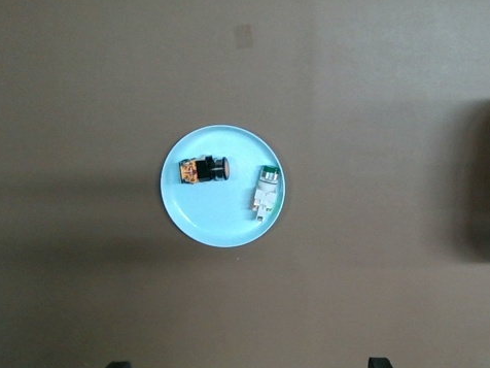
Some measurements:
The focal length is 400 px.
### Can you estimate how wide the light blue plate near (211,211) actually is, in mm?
Roughly 186mm.

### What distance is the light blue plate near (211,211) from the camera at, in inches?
Roughly 24.4in.

